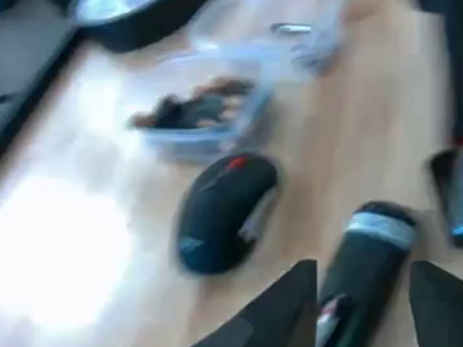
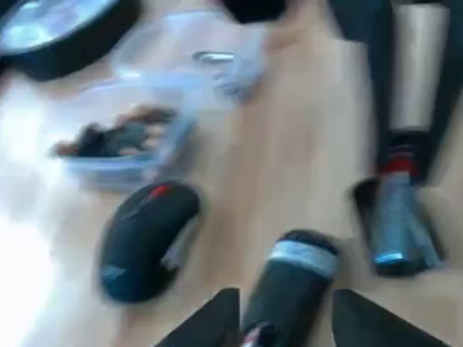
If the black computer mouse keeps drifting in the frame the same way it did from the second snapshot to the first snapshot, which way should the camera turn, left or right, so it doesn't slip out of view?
right
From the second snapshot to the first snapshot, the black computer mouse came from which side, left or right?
left
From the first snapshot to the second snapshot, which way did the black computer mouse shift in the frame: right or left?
left
